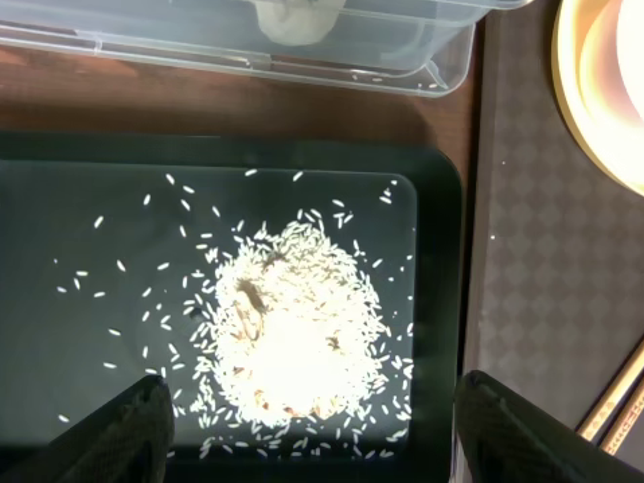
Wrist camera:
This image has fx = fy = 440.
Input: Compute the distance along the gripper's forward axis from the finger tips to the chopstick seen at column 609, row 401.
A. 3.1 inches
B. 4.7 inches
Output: B.
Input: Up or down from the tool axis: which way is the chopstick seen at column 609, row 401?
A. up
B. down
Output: B.
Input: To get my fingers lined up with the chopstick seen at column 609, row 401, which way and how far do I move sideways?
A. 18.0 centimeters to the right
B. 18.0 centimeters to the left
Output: A.
